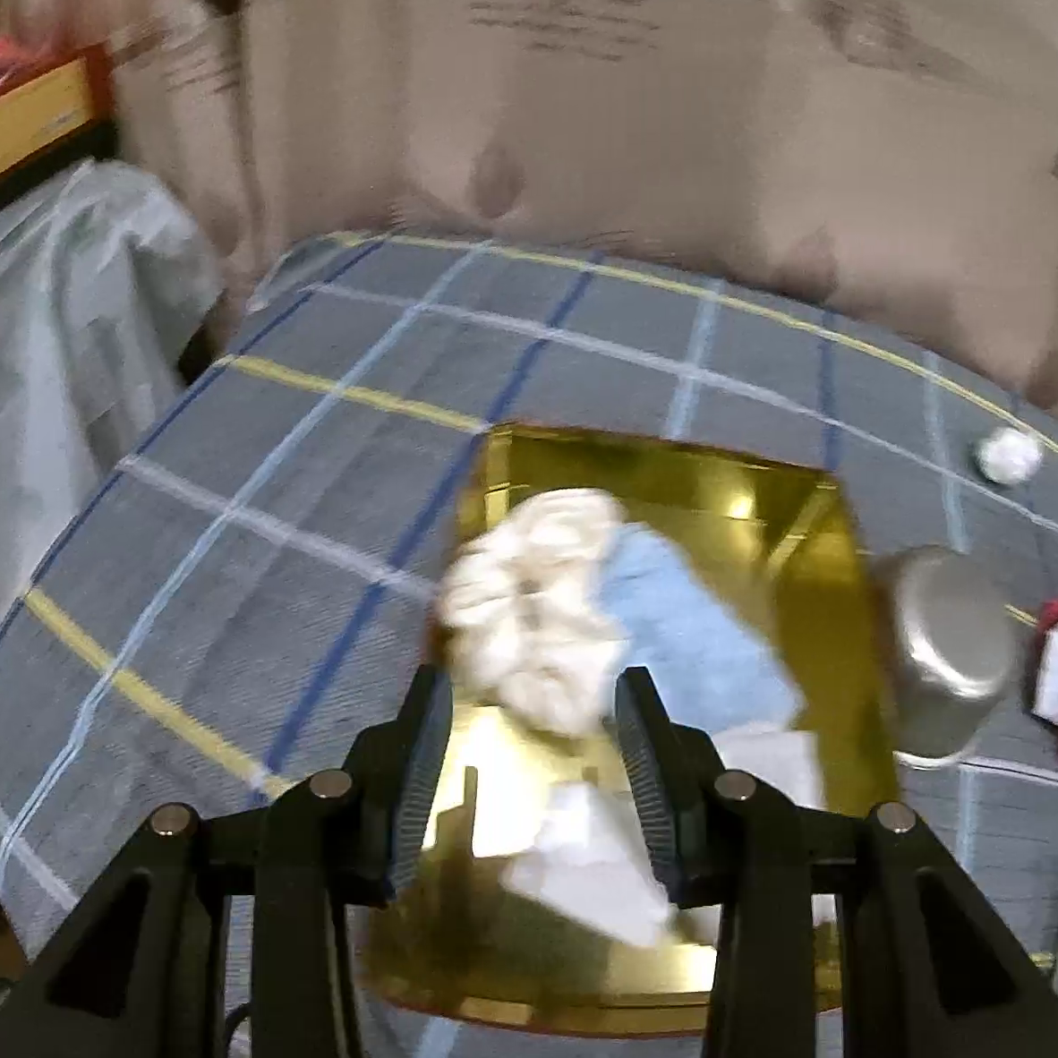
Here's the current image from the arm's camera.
- Quick check: width of the white cloth at pixel [533, 643]? (in cm)
= 5.6
- distance from the white cloth at pixel [533, 643] to the gold tin tray at pixel [766, 530]? (in cm)
= 15.2
